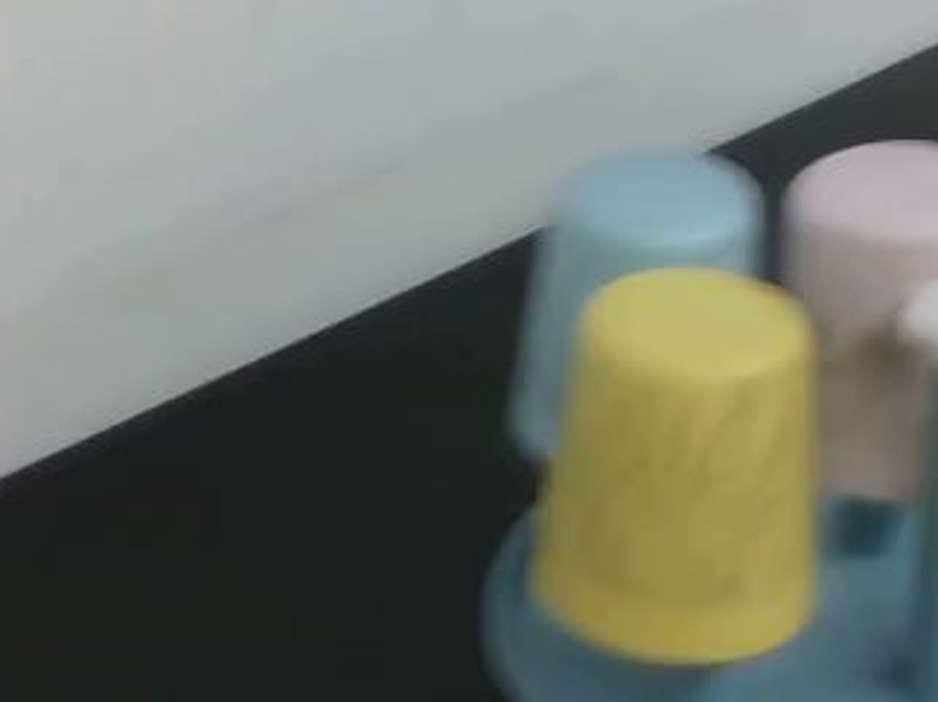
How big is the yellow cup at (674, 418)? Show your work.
True size ≈ 11.2 cm
Endpoints: (674, 269), (674, 662)
Size in pixels = 662 − 269 = 393 px
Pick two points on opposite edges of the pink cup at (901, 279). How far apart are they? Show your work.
True size ≈ 11.5 cm
Endpoints: (901, 144), (901, 499)
Size in pixels = 499 − 144 = 355 px
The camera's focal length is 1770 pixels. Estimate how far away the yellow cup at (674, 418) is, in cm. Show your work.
Distance = focal length × true size ÷ size in pixels = 1770 × 11.2 ÷ 393 = 50.4 cm
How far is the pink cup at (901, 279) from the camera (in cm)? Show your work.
Distance = focal length × true size ÷ size in pixels = 1770 × 11.5 ÷ 355 = 57.3 cm
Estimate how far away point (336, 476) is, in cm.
70.2
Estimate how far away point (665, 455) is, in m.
0.481
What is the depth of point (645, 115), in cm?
85.8
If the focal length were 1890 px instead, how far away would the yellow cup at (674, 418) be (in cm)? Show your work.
Distance = focal length × true size ÷ size in pixels = 1890 × 11.2 ÷ 393 = 53.9 cm
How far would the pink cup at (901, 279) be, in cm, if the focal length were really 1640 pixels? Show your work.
Distance = focal length × true size ÷ size in pixels = 1640 × 11.5 ÷ 355 = 53.1 cm
